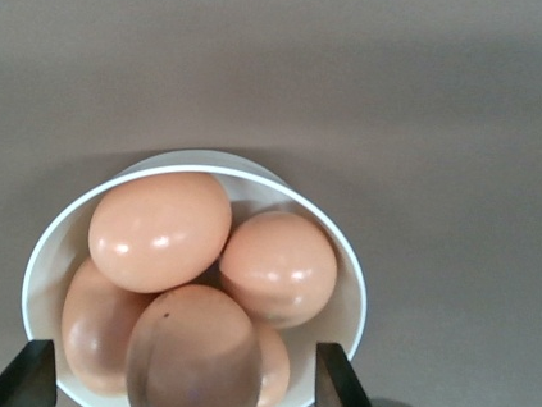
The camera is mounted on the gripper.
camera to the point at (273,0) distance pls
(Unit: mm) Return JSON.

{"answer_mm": 169}

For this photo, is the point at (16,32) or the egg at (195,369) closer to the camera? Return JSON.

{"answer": "egg at (195,369)"}

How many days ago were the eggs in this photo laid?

Can't tell from the photo.

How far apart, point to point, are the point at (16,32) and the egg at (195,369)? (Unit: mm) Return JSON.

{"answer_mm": 129}

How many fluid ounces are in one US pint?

There are 16 fluid ounces in one US pint.

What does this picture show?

A round white bowl holding several brown eggs sits on a plain grey-brown surface, with two dark gripper fingers at the bottom of the view.

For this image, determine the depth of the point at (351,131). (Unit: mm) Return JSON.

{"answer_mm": 193}

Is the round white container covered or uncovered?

Uncovered.

